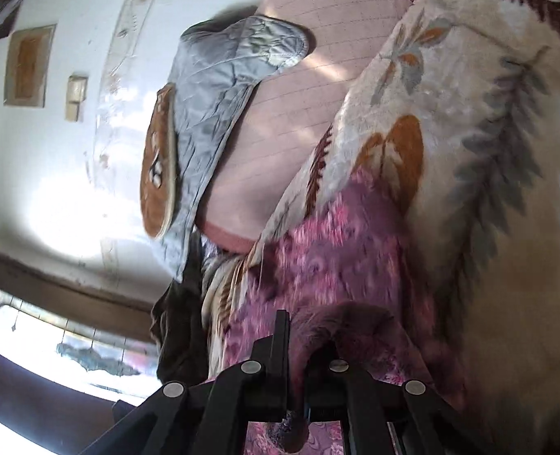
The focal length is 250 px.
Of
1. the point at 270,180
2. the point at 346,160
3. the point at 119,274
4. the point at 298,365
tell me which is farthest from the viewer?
the point at 119,274

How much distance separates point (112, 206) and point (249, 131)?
0.757 metres

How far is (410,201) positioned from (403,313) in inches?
3.41

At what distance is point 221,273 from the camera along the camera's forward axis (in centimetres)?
62.5

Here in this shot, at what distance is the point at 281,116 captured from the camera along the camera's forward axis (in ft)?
1.315

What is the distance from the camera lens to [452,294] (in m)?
0.126

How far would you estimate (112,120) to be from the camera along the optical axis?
2.053 ft

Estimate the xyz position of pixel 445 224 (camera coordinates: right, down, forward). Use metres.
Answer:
(0.110, -0.004, 0.141)

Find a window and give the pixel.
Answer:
(59, 347)

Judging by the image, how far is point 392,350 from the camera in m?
0.100

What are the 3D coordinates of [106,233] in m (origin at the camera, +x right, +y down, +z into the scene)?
(-0.785, 0.007, 0.939)

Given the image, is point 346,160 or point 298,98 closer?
point 346,160

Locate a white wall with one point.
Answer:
[39, 167]

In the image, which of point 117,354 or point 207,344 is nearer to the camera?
point 207,344

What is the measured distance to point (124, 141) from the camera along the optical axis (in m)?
0.681

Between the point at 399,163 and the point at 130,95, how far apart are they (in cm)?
75.8

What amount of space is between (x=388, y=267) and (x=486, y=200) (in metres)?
0.081

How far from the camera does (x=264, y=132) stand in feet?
1.388

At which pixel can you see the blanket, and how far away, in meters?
(489, 175), 0.116 meters

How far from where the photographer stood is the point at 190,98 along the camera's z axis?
1.166 feet
